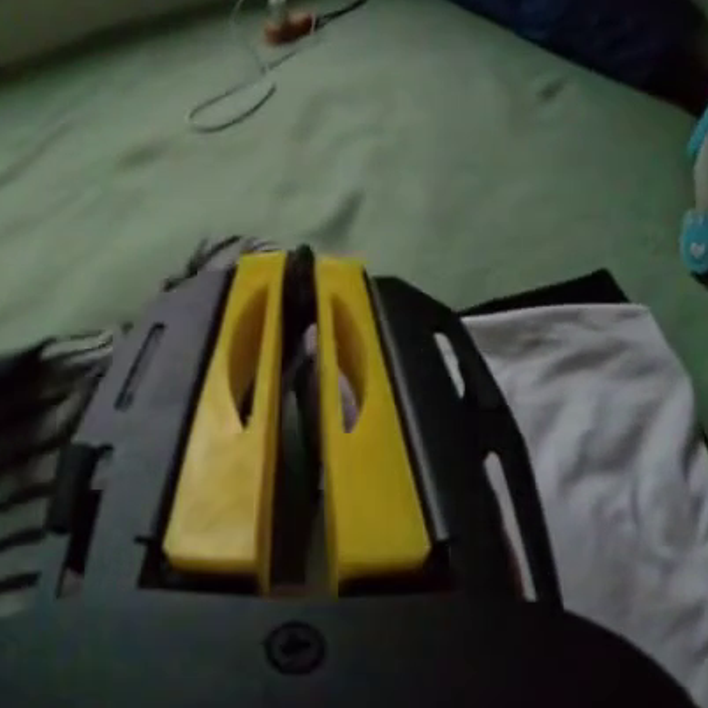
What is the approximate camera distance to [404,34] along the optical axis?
871 millimetres

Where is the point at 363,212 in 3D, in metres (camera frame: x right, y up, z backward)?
(0.012, 0.164, -0.557)

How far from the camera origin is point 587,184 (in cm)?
56.6

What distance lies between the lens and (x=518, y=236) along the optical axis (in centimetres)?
52.0

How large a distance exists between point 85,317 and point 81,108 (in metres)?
0.602

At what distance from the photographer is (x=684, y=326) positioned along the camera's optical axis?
1.431 ft

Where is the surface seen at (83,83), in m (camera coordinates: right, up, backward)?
(-0.604, 0.586, -0.880)

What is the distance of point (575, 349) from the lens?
0.361 metres

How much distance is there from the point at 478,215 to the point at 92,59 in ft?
3.491

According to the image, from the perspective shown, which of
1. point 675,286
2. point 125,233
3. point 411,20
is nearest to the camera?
point 675,286

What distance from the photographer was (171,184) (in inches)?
24.66

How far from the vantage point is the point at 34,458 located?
38.3 cm

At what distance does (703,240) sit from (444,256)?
285 millimetres

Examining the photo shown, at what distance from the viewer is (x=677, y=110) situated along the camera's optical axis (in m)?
0.664

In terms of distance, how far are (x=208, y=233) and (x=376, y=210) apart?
0.660 ft

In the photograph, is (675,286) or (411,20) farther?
(411,20)

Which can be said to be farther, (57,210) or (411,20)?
(411,20)

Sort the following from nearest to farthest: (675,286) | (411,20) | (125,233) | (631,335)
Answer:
1. (631,335)
2. (675,286)
3. (125,233)
4. (411,20)

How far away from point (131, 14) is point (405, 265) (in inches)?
48.59

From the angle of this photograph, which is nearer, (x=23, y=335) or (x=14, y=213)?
(x=23, y=335)

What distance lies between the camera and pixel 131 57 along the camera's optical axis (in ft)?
3.084

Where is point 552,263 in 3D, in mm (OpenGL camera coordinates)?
(211, 90, -495)

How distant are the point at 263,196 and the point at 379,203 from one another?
5.88 inches
